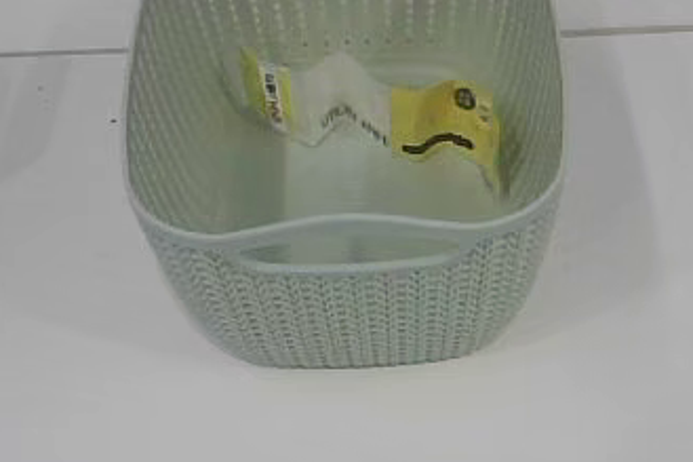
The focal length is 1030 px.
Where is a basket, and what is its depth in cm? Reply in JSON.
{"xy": [344, 300], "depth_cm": 35.5}
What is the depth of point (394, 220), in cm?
31.9
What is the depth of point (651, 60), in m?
0.512
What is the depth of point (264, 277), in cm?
34.2
